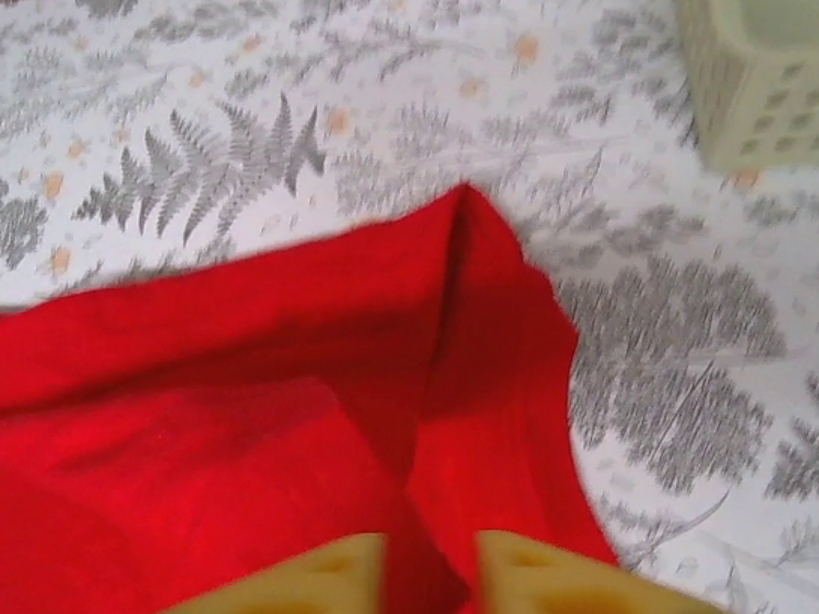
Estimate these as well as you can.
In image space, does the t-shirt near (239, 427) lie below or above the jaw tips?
above

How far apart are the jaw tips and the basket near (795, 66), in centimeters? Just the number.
23.0

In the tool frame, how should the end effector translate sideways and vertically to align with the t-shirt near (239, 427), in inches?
left by 3.1, then down by 2.8

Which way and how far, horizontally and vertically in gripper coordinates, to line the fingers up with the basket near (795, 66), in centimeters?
right by 13.9, then up by 7.1

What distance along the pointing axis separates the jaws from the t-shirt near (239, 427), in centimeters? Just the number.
14.4

